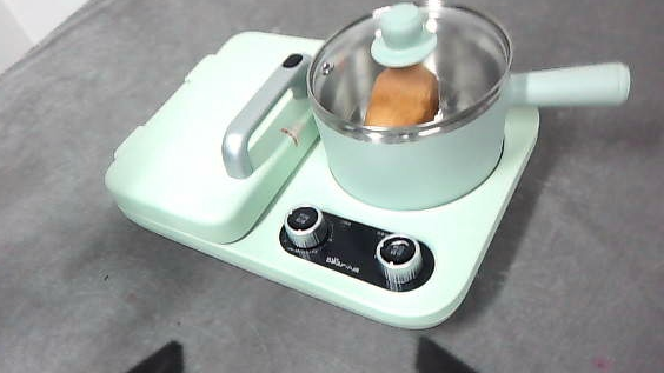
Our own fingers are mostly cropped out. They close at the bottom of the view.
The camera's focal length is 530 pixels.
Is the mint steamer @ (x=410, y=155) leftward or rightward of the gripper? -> Right
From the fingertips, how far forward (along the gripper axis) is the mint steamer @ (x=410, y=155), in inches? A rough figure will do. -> 11 in
